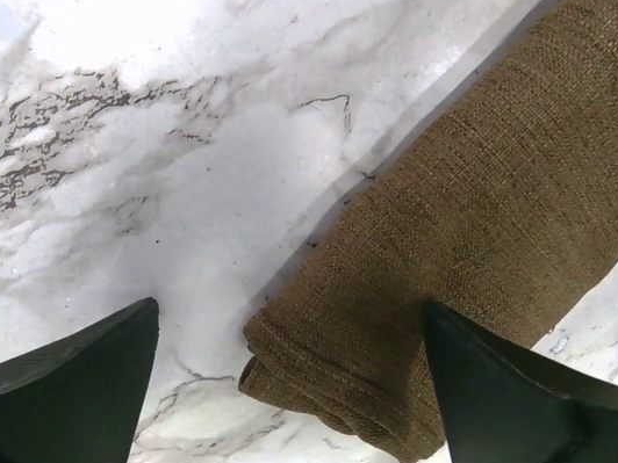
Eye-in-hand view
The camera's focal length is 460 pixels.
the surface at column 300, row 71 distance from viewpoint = 12.8 centimeters
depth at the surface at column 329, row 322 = 13.7 centimeters
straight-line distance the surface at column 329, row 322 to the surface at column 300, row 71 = 7.3 centimeters
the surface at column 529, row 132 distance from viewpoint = 11.9 centimeters
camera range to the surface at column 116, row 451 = 11.4 centimeters
